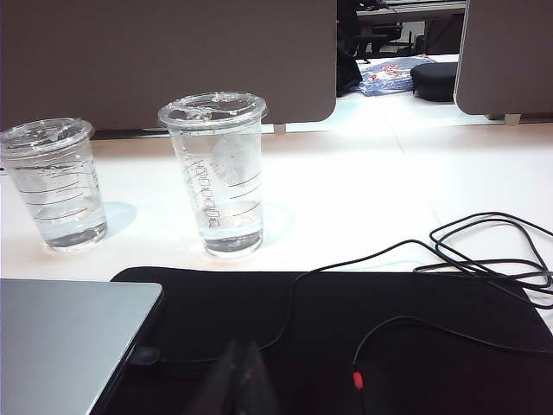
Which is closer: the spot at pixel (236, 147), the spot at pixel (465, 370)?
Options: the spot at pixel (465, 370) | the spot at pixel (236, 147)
the spot at pixel (465, 370)
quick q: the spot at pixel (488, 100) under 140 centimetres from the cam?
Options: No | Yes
Yes
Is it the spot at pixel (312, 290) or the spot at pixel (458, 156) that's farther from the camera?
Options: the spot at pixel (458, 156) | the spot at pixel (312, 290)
the spot at pixel (458, 156)
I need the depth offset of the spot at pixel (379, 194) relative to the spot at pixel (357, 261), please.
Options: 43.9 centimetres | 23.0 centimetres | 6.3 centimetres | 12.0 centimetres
12.0 centimetres
